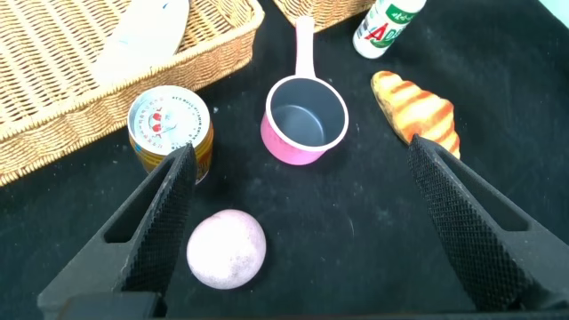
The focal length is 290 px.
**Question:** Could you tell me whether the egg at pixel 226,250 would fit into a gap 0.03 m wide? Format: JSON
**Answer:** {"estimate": false}

